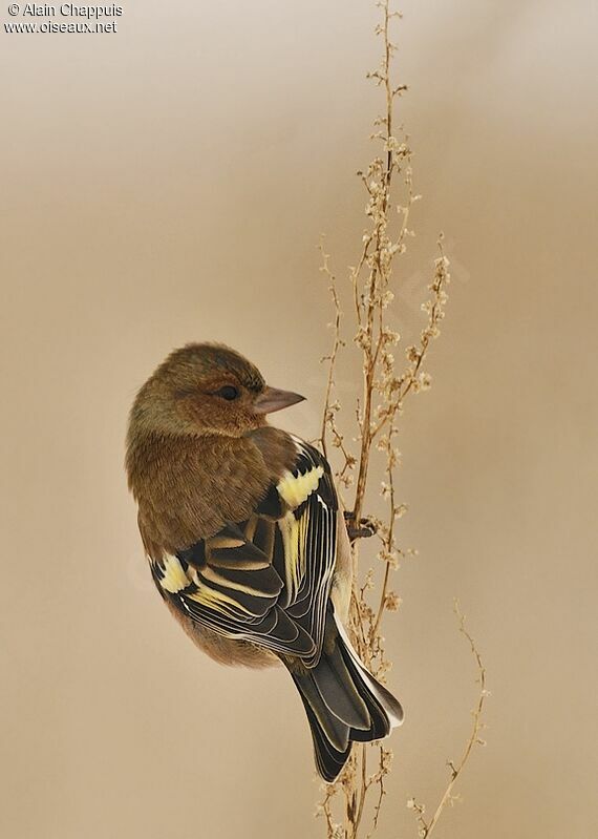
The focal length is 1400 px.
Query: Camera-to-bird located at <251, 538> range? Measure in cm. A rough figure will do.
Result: 40 cm
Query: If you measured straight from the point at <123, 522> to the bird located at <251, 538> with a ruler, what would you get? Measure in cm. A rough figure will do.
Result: 6 cm
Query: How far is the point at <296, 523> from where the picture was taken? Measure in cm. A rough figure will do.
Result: 40 cm
